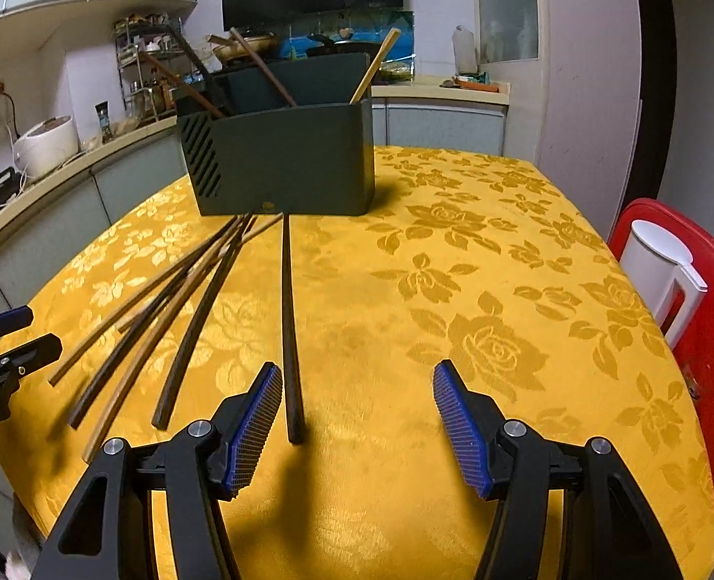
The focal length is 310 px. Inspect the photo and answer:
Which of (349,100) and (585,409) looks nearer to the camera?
(585,409)

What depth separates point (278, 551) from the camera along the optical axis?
91 millimetres

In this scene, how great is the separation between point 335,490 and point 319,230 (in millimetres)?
226

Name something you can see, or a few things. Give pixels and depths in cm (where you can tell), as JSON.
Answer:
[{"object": "white jug", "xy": [659, 273]}, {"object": "dark chopstick", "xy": [289, 334], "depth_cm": 18.5}]

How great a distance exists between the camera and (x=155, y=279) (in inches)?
9.58

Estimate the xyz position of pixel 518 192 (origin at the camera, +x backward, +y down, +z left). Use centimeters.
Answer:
(-35.9, -12.9, -21.3)

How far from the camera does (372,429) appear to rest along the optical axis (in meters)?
0.14

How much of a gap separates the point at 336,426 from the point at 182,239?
270mm

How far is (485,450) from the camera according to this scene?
69 mm

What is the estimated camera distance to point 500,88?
798 millimetres

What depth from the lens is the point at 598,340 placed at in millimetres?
163

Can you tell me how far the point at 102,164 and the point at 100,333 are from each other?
841 mm

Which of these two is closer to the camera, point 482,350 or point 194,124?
point 482,350

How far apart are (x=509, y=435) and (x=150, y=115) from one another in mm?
1586

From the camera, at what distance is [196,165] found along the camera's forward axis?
302 millimetres

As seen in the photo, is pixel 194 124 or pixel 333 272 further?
pixel 194 124

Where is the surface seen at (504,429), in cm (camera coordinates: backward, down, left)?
(-7.3, 3.8, -4.0)

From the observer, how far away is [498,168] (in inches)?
17.46
